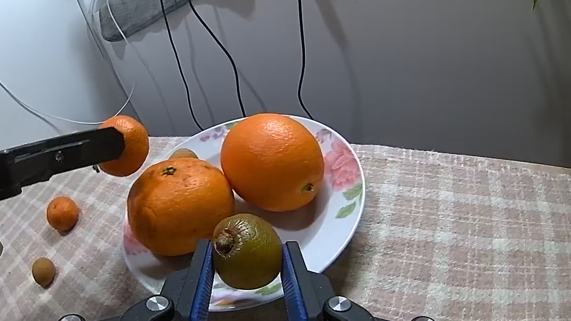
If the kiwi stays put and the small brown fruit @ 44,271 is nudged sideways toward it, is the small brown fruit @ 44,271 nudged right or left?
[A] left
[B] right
B

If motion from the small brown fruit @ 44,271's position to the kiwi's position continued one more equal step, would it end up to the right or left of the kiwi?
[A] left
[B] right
B

